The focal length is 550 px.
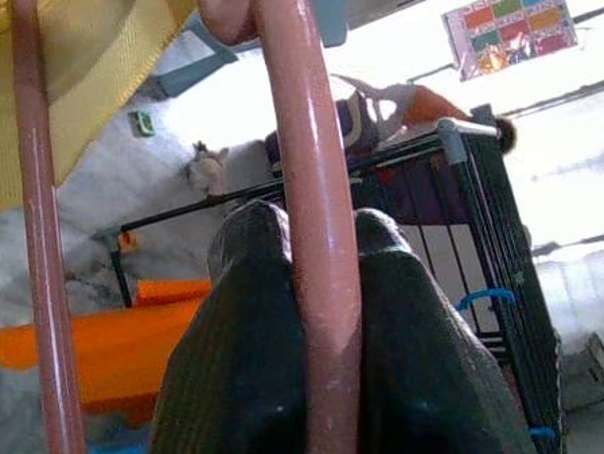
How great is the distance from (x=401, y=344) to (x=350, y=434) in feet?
0.039

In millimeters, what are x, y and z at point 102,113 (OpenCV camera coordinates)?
(-45, -26, 120)

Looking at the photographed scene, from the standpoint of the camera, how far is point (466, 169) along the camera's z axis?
76.3 cm

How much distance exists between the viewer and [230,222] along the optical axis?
0.292 ft

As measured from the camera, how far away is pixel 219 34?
7.8cm

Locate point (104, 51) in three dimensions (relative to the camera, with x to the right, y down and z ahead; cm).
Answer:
(-4.6, -4.1, 12.2)

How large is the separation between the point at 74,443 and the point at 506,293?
70.2 centimetres

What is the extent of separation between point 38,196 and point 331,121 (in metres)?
0.078

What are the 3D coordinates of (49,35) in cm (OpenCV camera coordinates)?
(-6.4, -4.8, 13.2)

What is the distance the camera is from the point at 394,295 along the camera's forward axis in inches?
2.62

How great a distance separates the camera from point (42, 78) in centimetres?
12.2

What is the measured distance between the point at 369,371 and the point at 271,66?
38 mm

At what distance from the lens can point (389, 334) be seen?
0.063 m

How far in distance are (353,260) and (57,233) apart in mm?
88

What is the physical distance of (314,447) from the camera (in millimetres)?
62

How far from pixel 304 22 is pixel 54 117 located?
0.264 feet

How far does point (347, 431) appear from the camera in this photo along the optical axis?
0.062 m

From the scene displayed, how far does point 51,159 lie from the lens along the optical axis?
4.72 inches
